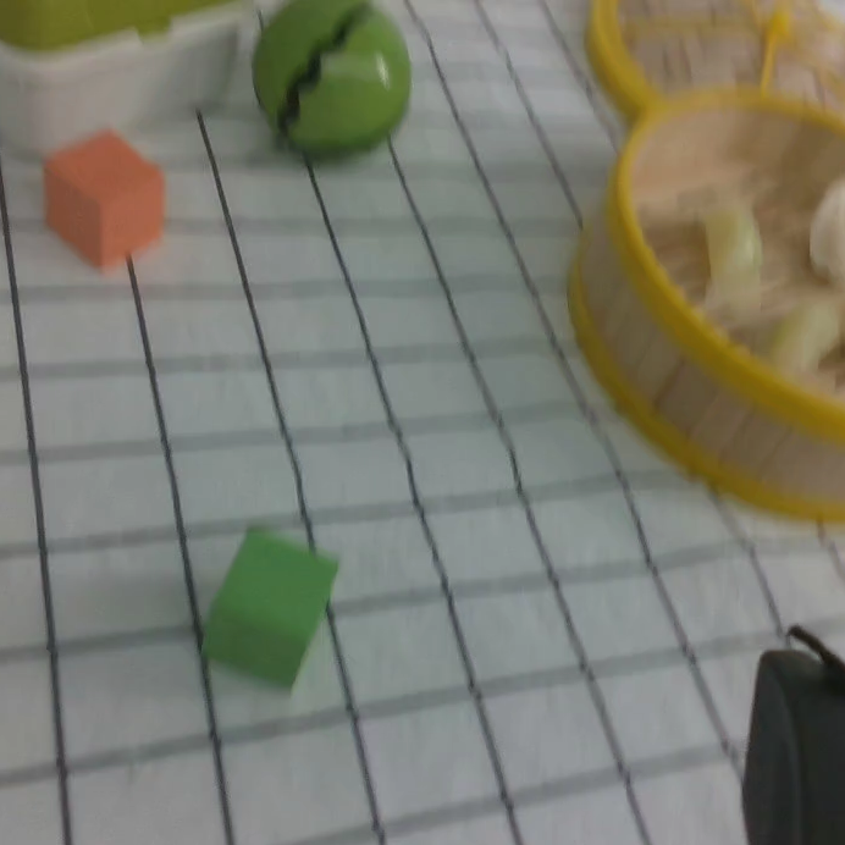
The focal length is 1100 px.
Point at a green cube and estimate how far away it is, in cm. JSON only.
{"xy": [269, 606], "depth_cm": 38.7}
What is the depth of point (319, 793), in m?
0.389
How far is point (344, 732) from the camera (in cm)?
40.8
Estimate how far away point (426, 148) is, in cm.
67.9
